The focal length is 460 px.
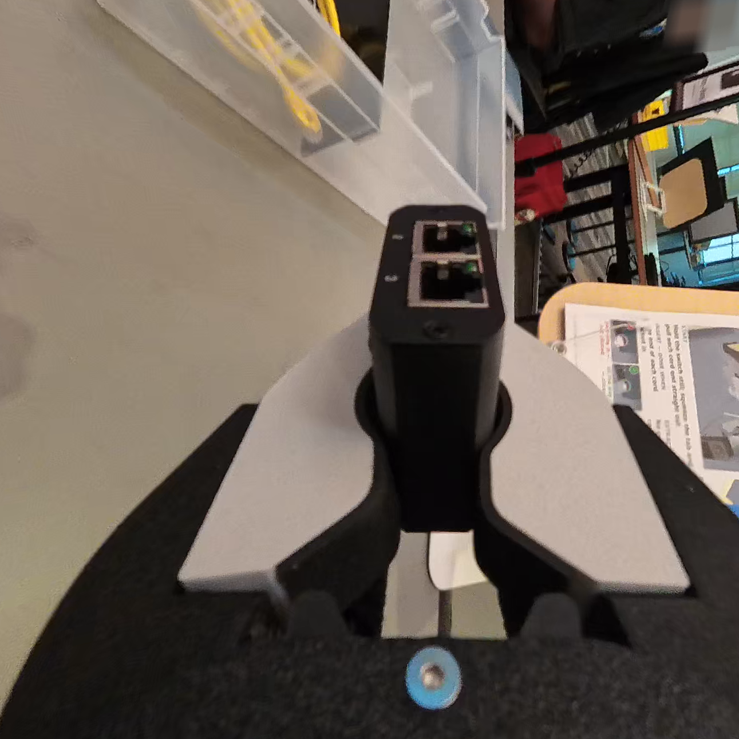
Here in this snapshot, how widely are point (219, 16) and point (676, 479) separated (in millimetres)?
286

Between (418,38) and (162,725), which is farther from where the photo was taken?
(418,38)

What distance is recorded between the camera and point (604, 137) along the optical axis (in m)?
0.972

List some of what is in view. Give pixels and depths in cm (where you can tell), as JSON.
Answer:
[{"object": "clear plastic bin", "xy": [222, 5]}, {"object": "black switch", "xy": [436, 344], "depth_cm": 6.9}]

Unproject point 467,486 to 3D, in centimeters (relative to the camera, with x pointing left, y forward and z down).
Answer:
(-2.0, 8.9, 2.3)

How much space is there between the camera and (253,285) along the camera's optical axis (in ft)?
1.009

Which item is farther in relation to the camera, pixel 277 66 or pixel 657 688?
pixel 277 66

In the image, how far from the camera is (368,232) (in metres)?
0.405

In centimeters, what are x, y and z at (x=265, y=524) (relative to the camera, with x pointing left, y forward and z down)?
(1.5, 7.3, 2.3)

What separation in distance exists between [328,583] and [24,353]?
204 mm

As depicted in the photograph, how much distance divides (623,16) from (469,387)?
1.259 metres

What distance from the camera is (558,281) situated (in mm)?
3159

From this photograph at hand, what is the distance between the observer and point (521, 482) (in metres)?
0.074

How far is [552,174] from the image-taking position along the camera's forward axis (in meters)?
2.375

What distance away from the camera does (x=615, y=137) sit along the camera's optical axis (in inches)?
37.67

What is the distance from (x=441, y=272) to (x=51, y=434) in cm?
20.6

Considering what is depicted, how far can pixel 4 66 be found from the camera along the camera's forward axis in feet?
0.727

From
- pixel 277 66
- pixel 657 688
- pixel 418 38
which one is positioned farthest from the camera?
pixel 418 38
